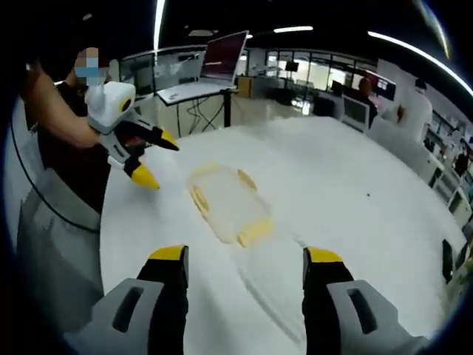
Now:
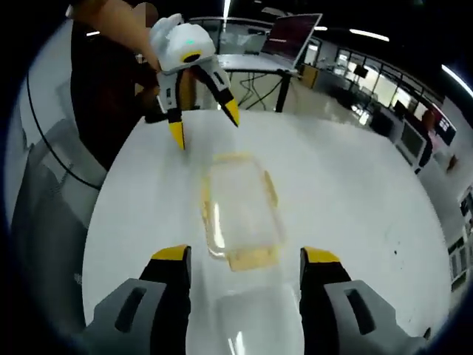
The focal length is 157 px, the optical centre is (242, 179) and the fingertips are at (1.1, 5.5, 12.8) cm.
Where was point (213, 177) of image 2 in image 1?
[199, 185]
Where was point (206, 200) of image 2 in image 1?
[202, 202]
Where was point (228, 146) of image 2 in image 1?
[199, 163]
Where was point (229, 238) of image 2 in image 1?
[230, 225]
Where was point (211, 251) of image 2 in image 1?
[221, 239]
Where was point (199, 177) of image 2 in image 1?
[186, 190]
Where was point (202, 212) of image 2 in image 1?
[201, 212]
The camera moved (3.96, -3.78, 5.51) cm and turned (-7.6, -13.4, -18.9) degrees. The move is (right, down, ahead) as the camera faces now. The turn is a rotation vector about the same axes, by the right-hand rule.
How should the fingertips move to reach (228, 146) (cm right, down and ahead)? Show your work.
Same point in image 1: (199, 163)
Lens distortion: small
Corrected for the turn = (199, 163) rotated by (7.6, 13.4, 18.9) degrees = (246, 136)
Disparity in x = 246 - 228 = 18 px
Pixels from centre = 246 - 242 = 4 px
Depth = (focal length · move right - pixels from centre · move ahead) / disparity = (157 · 3.96 - 4 · 5.51) / 18 = (621.72 - 22.04) / 18 = 599.68 / 18 = 33.3 cm
Right of the camera ≈ -3.2 cm
Down from the camera ≈ -7.3 cm
From the fingertips = (right, down, depth) - fingertips = (-3.2, -7.3, 33.3) - (1.1, 5.5, 12.8) = (-4.3, -12.8, 20.5) cm
Between the fingers? no
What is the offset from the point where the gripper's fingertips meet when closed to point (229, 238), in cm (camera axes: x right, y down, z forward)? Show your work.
Same point in image 1: (230, 225)
Lens distortion: small
Corrected for the turn = (230, 225) rotated by (7.6, 13.4, 18.9) degrees = (256, 203)
Disparity in y = 203 - 238 = -35 px
Pixels from centre = 203 - 179 = 24 px
Depth = (focal length · move down - pixels from centre · move ahead) / disparity = (157 · (-3.78) - 24 · 5.51) / (-35) = (-593.46 - 132.24) / (-35) = -725.7 / (-35) = 20.7 cm
Right of the camera ≈ -1.9 cm
Down from the camera ≈ 8.1 cm
From the fingertips = (right, down, depth) - fingertips = (-1.9, 8.1, 20.7) - (1.1, 5.5, 12.8) = (-3.0, 2.6, 7.9) cm
Between the fingers? no
